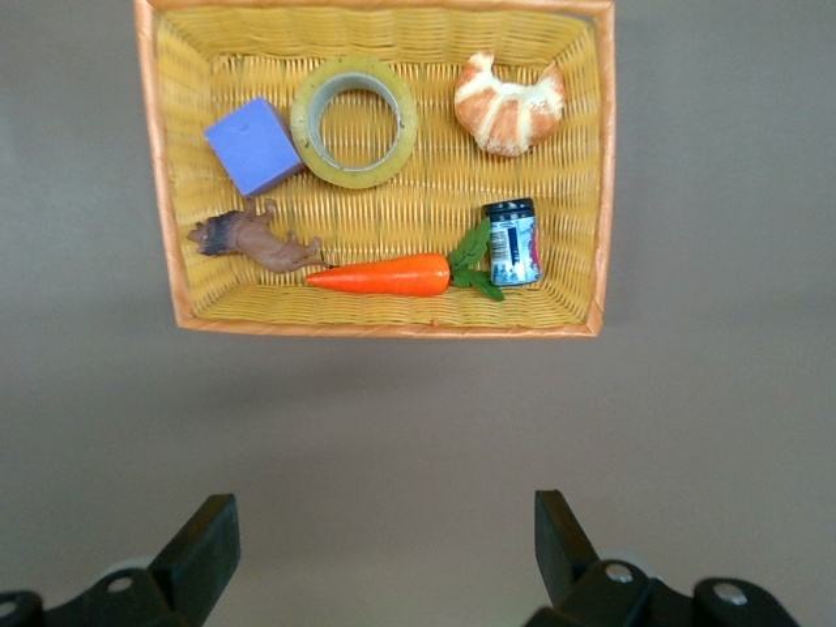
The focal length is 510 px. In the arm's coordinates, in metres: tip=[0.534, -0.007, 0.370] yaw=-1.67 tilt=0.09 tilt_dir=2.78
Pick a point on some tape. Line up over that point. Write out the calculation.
Tape: pixel (341, 75)
Where the gripper would land: (413, 308)
Error right in the picture ≈ -0.059 m
Error up in the picture ≈ 0.207 m
Picture right, in the arm's axes = (cos(yaw), sin(yaw)) = (cos(-1.67), sin(-1.67)) = (-0.099, -0.995)
Picture up, in the arm's axes = (-sin(yaw), cos(yaw)) = (0.995, -0.099)
Move = error right × picture right + error up × picture up = -0.059 × (-0.099, -0.995) + 0.207 × (0.995, -0.099) = (0.212, 0.038) m
Goal = tip + move = (0.534, -0.007) + (0.212, 0.038) = (0.746, 0.031) m
Length of the move = √(0.212² + 0.038²) = 0.215 m
Already lined up (within 0.02 m)? 0.215 ≥ 0.02, so no
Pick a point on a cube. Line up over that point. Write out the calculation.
Cube: pixel (251, 140)
Where the gripper would land: (413, 308)
Error right in the picture ≈ -0.136 m
Error up in the picture ≈ 0.152 m
Picture right, in the arm's axes = (cos(yaw), sin(yaw)) = (cos(-1.67), sin(-1.67)) = (-0.099, -0.995)
Picture up, in the arm's axes = (-sin(yaw), cos(yaw)) = (0.995, -0.099)
Move = error right × picture right + error up × picture up = -0.136 × (-0.099, -0.995) + 0.152 × (0.995, -0.099) = (0.165, 0.120) m
Goal = tip + move = (0.534, -0.007) + (0.165, 0.120) = (0.699, 0.113) m
Length of the move = √(0.165² + 0.120²) = 0.204 m
Already lined up (within 0.02 m)? 0.204 ≥ 0.02, so no
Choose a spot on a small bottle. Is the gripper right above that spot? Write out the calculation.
Small bottle: pixel (515, 264)
Where the gripper would land: (413, 308)
Error right in the picture ≈ 0.094 m
Error up in the picture ≈ 0.042 m
Picture right, in the arm's axes = (cos(yaw), sin(yaw)) = (cos(-1.67), sin(-1.67)) = (-0.099, -0.995)
Picture up, in the arm's axes = (-sin(yaw), cos(yaw)) = (0.995, -0.099)
Move = error right × picture right + error up × picture up = 0.094 × (-0.099, -0.995) + 0.042 × (0.995, -0.099) = (0.032, -0.098) m
Goal = tip + move = (0.534, -0.007) + (0.032, -0.098) = (0.566, -0.105) m
Length of the move = √(0.032² + (-0.098)²) = 0.103 m
Lined up (within 0.02 m)? 0.103 ≥ 0.02, so no
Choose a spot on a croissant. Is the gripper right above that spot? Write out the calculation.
Croissant: pixel (510, 116)
Where the gripper would land: (413, 308)
Error right in the picture ≈ 0.086 m
Error up in the picture ≈ 0.171 m
Picture right, in the arm's axes = (cos(yaw), sin(yaw)) = (cos(-1.67), sin(-1.67)) = (-0.099, -0.995)
Picture up, in the arm's axes = (-sin(yaw), cos(yaw)) = (0.995, -0.099)
Move = error right × picture right + error up × picture up = 0.086 × (-0.099, -0.995) + 0.171 × (0.995, -0.099) = (0.162, -0.102) m
Goal = tip + move = (0.534, -0.007) + (0.162, -0.102) = (0.696, -0.109) m
Length of the move = √(0.162² + (-0.102)²) = 0.191 m
Lined up (within 0.02 m)? 0.191 ≥ 0.02, so no
